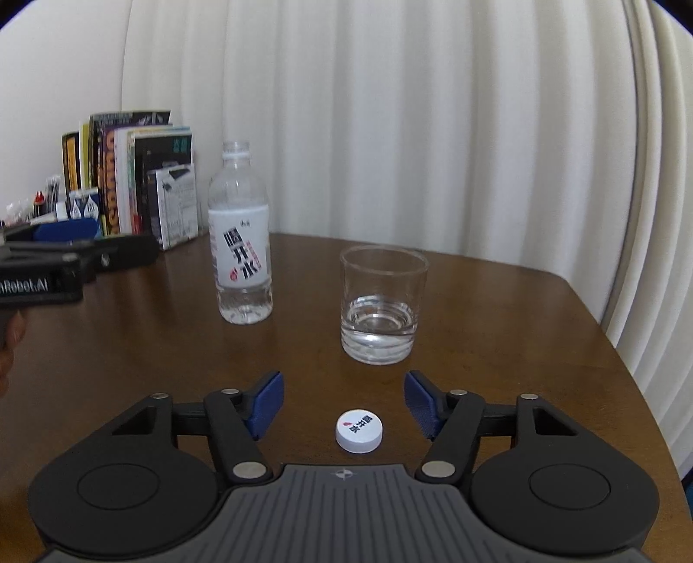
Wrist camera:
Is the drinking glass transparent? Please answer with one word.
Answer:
Yes
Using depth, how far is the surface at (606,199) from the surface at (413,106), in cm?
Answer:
41.1 centimetres
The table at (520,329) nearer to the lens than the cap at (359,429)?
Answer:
no
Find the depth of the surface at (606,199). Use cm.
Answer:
44.6 centimetres
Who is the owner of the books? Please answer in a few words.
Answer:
The photo cannot show that.
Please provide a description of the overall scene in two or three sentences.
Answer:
A brown table stands in front of pale curtains, holding a clear labelled bottle, a transparent glass partly filled with clear liquid, and a small white cap. A group of upright books stands towards the back left. A dark gripper with blue-tipped fingers is visible in the foreground, and another dark device with a blue part appears at the left edge.
